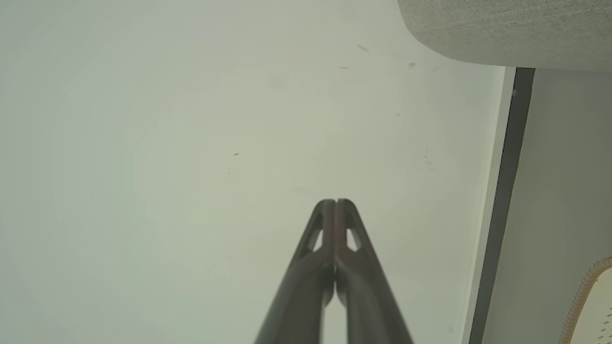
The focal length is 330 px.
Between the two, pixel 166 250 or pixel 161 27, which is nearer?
pixel 161 27

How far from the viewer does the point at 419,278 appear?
76.4 cm

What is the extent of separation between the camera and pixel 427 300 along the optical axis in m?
0.789

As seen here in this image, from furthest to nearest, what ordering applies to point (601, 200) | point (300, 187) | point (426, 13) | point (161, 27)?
point (300, 187), point (161, 27), point (601, 200), point (426, 13)

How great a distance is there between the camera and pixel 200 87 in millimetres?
615

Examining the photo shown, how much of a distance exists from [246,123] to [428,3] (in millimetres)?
399

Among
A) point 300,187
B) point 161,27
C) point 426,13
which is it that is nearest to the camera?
point 426,13

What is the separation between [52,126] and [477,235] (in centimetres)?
89.1

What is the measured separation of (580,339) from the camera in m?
0.367

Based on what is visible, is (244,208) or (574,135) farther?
(244,208)

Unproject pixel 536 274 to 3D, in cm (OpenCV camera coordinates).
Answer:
(48.2, 21.5, 61.1)

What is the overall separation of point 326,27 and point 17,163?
2.028 feet

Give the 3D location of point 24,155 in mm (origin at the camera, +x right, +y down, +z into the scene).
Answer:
(-515, -29, 646)

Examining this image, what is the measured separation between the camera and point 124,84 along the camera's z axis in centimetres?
61.2

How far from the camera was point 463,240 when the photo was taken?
72.8cm

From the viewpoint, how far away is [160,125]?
0.637m

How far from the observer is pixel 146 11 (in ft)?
1.883

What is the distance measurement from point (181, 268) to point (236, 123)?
356 mm

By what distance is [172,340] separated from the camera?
0.812m

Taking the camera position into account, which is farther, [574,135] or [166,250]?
[166,250]

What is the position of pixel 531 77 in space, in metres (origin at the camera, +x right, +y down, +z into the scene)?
(0.435, -0.186, 0.594)

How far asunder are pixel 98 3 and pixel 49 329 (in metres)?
0.733

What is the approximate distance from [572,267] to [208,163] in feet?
2.340
